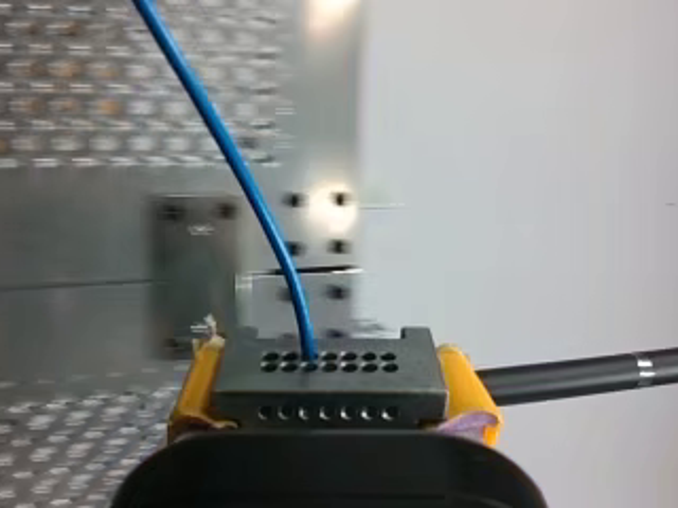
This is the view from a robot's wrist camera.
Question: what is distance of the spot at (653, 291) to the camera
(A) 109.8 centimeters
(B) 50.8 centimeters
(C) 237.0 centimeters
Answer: B

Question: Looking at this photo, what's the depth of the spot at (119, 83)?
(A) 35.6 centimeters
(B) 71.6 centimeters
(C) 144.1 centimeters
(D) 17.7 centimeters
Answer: A

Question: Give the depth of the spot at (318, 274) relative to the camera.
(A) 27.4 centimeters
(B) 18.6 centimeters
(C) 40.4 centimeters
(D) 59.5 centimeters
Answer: C

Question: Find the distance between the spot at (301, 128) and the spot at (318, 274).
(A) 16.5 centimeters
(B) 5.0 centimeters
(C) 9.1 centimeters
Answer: C

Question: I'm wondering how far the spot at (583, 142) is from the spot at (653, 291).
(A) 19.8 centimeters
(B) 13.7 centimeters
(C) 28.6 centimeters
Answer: B

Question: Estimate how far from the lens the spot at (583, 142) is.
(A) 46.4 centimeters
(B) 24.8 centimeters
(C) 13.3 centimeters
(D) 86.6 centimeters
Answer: A

